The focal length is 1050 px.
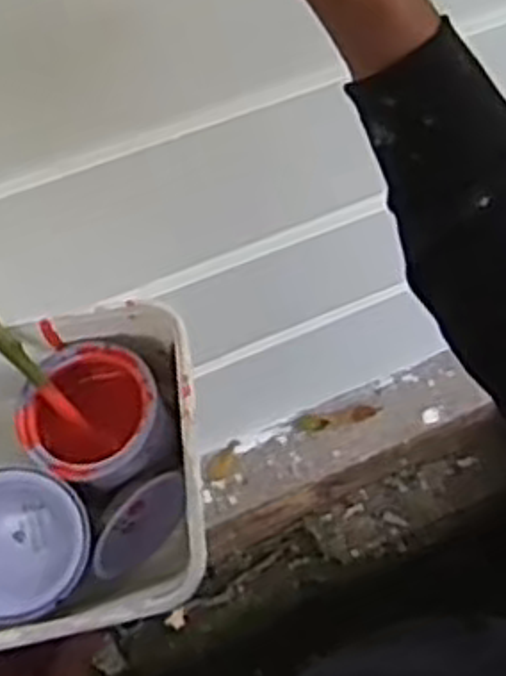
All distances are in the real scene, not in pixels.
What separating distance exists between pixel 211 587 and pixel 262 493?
0.214 meters

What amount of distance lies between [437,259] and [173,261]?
0.452m

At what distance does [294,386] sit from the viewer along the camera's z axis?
171.6 centimetres

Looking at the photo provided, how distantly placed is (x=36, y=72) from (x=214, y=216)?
18.7 centimetres

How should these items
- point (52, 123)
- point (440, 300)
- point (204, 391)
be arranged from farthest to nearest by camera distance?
point (204, 391), point (52, 123), point (440, 300)

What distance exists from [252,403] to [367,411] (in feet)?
0.622

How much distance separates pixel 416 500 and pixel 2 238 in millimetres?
1123

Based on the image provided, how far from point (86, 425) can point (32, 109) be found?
440 millimetres

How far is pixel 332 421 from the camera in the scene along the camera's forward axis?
173.1cm

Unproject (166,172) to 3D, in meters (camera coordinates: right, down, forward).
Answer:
(-0.071, -0.138, 0.875)

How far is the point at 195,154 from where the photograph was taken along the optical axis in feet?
2.841

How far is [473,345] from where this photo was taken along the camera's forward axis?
1.585 ft

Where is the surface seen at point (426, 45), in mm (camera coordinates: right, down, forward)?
(74, -124, 434)

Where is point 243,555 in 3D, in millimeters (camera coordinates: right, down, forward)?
(-13, 363, 1834)

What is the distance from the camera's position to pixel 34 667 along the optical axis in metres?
0.484

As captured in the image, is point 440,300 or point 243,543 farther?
point 243,543

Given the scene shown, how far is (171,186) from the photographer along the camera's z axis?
0.879 meters

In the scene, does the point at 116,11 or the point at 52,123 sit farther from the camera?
the point at 52,123

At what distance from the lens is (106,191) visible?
88.6cm

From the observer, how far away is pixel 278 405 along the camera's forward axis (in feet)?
5.635

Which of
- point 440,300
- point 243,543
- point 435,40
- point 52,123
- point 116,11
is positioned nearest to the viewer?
point 435,40

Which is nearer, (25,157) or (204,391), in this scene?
(25,157)

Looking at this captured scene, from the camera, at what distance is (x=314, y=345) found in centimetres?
171.1
